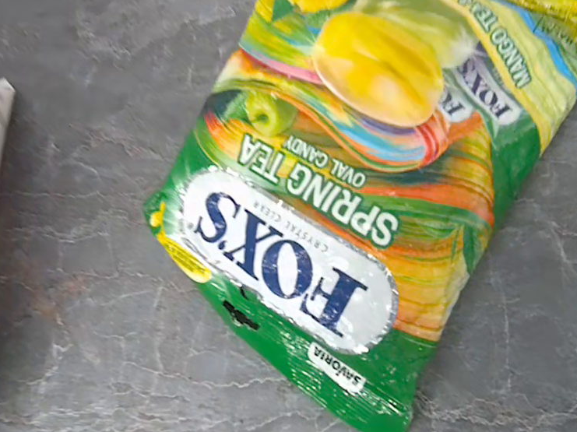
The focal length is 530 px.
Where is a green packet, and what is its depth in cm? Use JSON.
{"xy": [395, 92], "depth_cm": 18.0}
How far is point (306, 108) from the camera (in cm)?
19.4
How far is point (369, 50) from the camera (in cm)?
18.5
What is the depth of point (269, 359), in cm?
20.8
